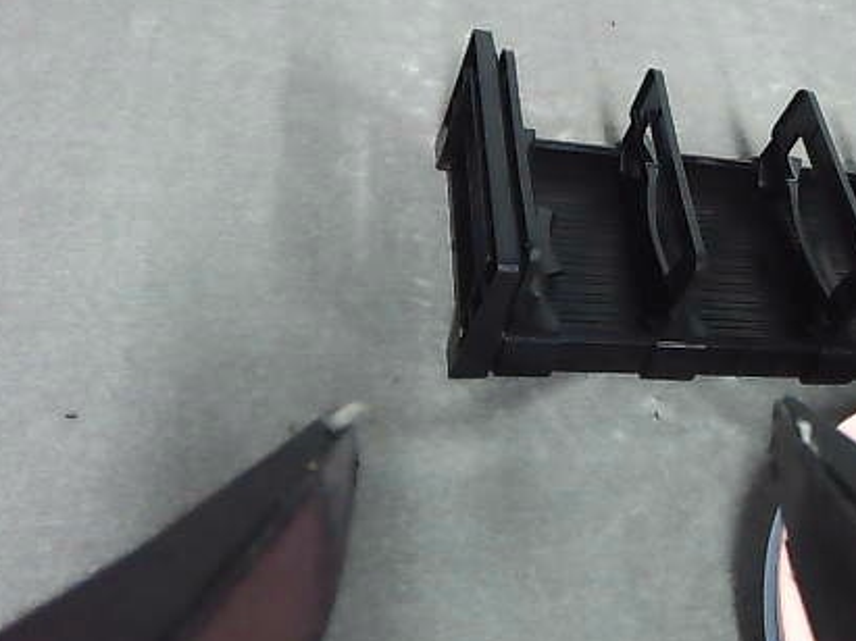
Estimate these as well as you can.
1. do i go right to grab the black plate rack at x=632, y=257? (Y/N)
Y.
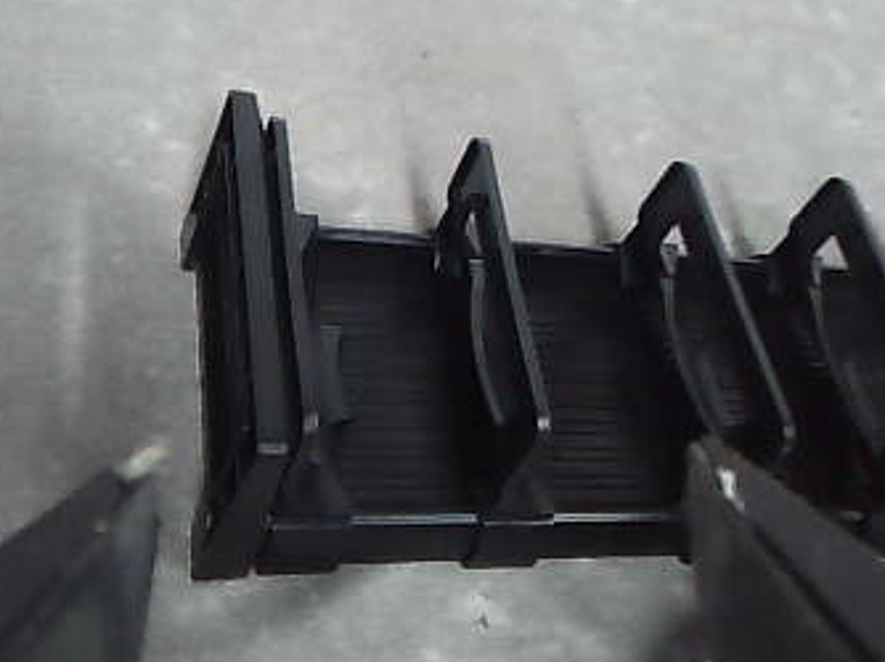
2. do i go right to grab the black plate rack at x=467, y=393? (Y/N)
Y.
